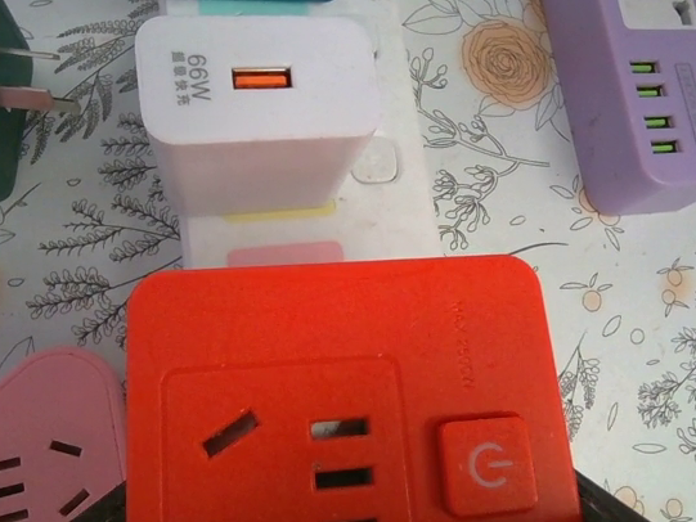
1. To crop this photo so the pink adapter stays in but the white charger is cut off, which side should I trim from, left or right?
right
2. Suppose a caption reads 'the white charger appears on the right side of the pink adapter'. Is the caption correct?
yes
